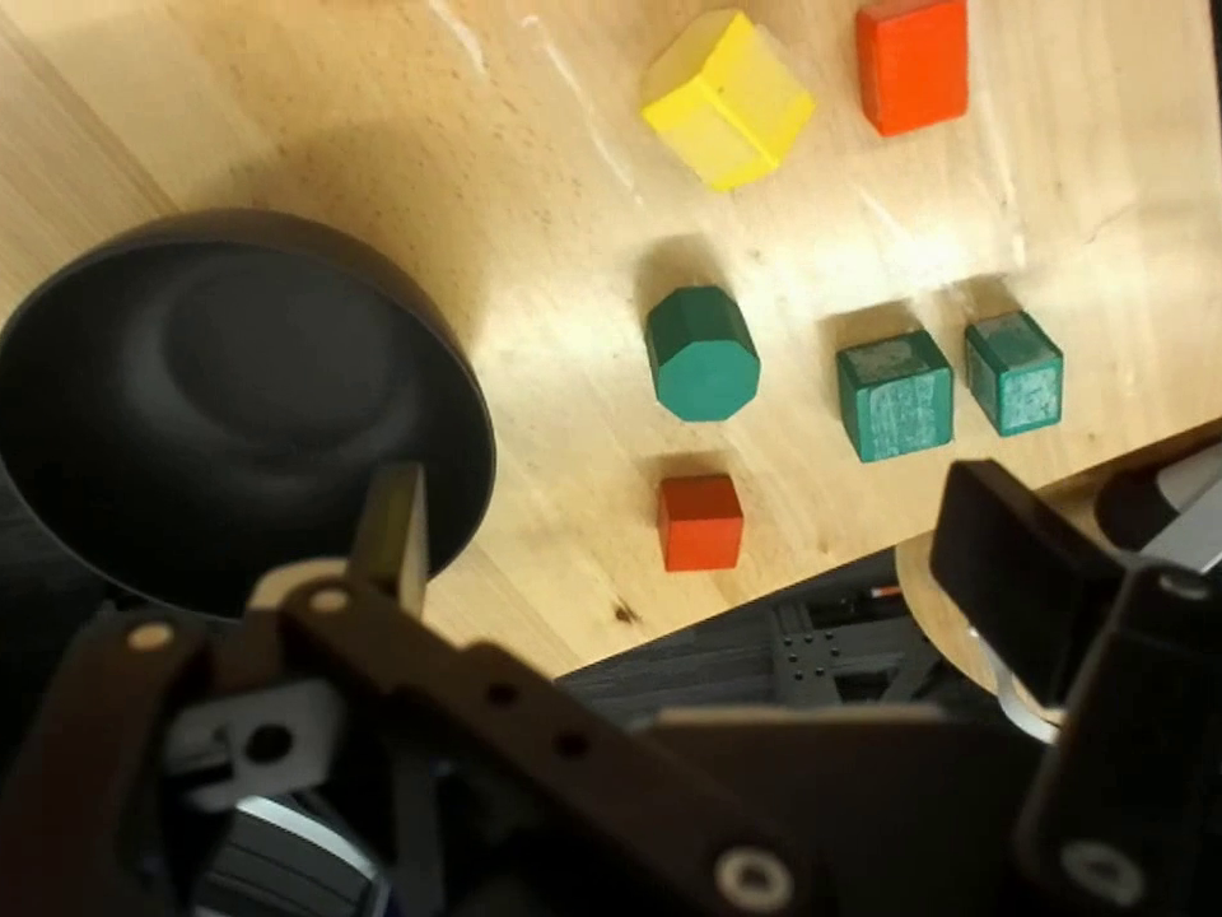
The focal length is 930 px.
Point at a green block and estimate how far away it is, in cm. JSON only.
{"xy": [895, 377], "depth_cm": 37.7}
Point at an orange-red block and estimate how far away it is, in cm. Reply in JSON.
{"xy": [929, 65], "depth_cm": 31.3}
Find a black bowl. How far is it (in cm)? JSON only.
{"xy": [228, 364], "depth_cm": 36.8}
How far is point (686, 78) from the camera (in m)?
0.301
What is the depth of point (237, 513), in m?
0.389
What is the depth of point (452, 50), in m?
0.311
